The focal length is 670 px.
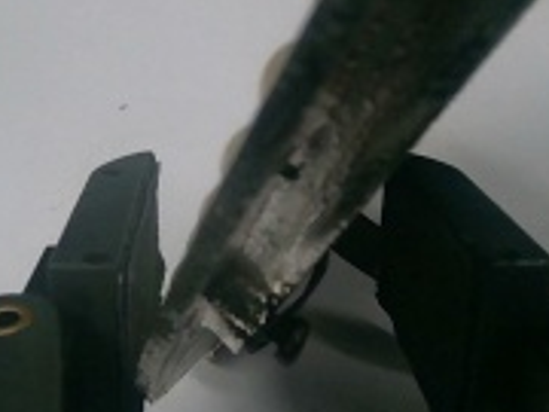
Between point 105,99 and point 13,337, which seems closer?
point 13,337

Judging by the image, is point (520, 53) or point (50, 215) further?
point (520, 53)

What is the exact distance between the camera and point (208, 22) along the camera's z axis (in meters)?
0.240

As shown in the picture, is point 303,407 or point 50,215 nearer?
point 303,407

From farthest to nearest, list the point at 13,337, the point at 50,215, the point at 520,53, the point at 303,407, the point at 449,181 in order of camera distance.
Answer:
the point at 520,53
the point at 50,215
the point at 303,407
the point at 449,181
the point at 13,337

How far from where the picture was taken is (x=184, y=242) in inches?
6.98

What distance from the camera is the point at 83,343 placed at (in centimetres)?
7.1

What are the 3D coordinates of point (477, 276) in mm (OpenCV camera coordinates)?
(22, 7, 74)

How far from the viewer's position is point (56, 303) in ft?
0.232

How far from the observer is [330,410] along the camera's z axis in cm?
14.6

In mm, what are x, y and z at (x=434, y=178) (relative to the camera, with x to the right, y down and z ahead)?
(22, -4, 92)

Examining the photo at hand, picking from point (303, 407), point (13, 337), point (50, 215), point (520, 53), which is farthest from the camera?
point (520, 53)

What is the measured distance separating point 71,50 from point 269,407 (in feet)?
0.506

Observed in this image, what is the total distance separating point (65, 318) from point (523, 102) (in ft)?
0.543

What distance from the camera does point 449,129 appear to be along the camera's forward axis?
0.195 metres

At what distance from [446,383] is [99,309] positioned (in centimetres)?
4.1

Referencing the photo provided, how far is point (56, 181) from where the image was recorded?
19.6 centimetres

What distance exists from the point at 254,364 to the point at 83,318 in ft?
0.287

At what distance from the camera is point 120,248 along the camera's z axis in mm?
74

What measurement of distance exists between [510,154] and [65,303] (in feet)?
0.485

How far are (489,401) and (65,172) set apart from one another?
152 mm

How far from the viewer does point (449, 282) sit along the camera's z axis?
8.0 centimetres

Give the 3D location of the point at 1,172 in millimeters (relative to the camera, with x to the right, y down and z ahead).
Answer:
(-85, -10, 200)
